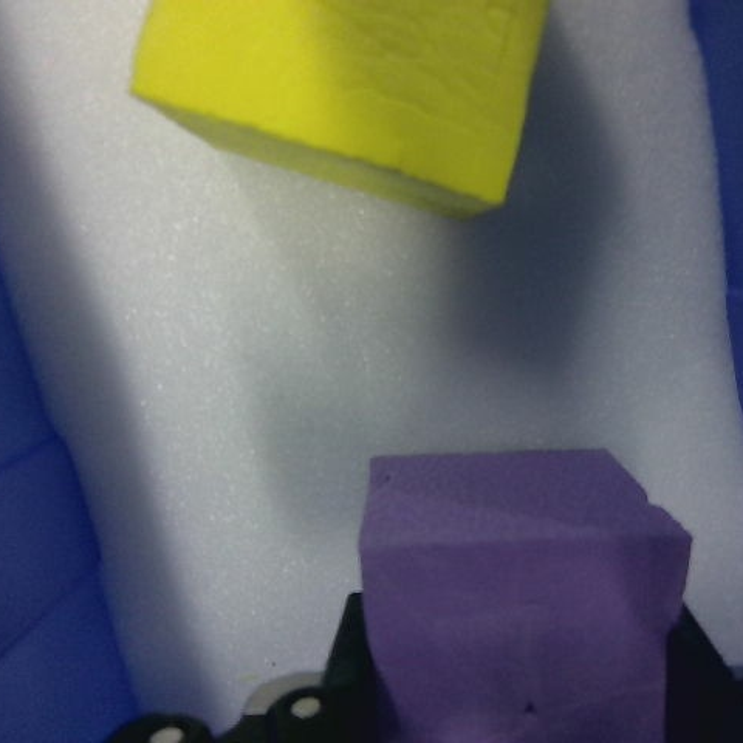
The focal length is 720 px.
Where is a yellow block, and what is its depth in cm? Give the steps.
Position in the image: (341, 85)
Endpoints: (158, 107), (525, 107)
Apparent size = 525 − 158 = 367 px
Real size ≈ 5.6 cm
Depth = focal length × real size ÷ apparent size = 720 × 5.6 ÷ 367 = 11.0 cm
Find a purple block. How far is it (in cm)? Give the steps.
Position in the image: (520, 598)
Endpoints: (362, 596), (683, 596)
Apparent size = 683 − 362 = 321 px
Real size ≈ 5.7 cm
Depth = focal length × real size ÷ apparent size = 720 × 5.7 ÷ 321 = 12.8 cm
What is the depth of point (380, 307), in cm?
17.7
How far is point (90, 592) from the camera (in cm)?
17.2
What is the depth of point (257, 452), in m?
0.179
